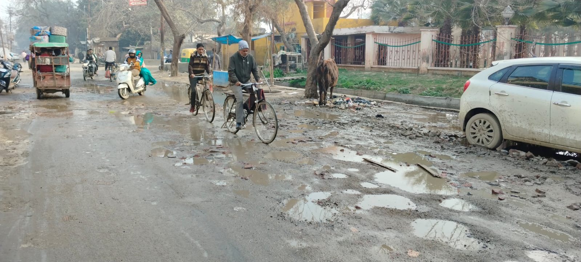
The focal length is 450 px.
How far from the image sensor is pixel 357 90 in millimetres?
17938

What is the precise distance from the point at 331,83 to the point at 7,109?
9.72m

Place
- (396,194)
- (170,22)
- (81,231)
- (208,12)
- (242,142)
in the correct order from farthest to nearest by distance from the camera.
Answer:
1. (208,12)
2. (170,22)
3. (242,142)
4. (396,194)
5. (81,231)

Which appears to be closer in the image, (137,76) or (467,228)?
(467,228)

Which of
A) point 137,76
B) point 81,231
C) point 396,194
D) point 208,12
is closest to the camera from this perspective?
point 81,231

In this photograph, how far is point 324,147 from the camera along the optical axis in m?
8.09

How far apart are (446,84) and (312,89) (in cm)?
511

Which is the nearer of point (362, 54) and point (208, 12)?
point (362, 54)

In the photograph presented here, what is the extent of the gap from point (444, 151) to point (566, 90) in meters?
2.04

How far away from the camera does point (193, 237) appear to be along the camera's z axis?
13.5ft

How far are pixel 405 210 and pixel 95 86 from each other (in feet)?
64.1

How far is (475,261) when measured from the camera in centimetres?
366

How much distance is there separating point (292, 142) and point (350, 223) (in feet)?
13.7

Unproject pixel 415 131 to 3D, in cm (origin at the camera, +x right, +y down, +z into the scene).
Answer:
(264, 0, 960)

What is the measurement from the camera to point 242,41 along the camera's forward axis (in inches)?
333

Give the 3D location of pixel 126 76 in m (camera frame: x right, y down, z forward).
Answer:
(-5.73, -1.90, 15.88)

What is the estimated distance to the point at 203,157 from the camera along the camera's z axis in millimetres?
7301

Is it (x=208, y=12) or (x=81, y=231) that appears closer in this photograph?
(x=81, y=231)

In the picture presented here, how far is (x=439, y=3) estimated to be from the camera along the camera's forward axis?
2288 cm

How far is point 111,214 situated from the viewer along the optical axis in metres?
4.69

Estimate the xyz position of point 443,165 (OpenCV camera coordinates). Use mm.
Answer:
(2318, 520, 6879)

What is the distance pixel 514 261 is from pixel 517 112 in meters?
4.24

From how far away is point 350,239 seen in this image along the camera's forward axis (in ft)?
13.4
